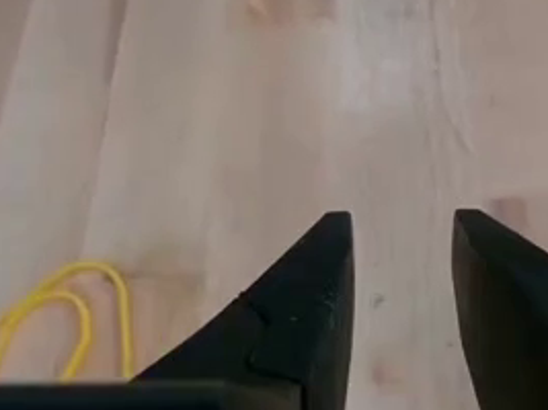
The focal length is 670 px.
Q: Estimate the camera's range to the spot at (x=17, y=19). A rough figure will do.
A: 29cm.
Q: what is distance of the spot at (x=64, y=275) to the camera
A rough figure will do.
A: 23cm.
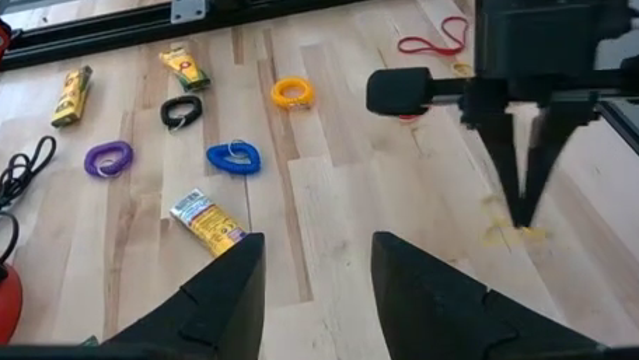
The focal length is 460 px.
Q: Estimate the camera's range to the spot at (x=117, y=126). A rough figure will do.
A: 52cm.
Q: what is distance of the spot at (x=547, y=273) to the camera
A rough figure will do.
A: 37cm.
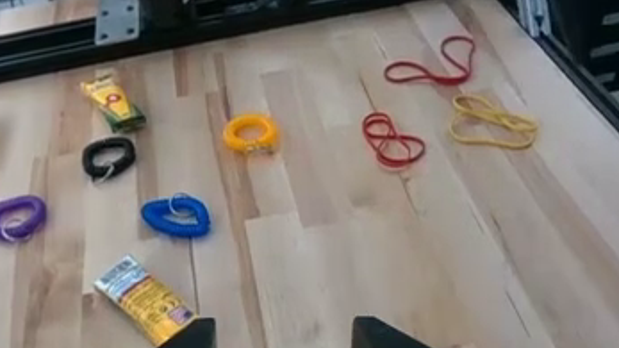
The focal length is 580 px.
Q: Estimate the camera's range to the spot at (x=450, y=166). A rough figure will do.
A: 50cm.
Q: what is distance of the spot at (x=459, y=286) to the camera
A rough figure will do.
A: 41cm.
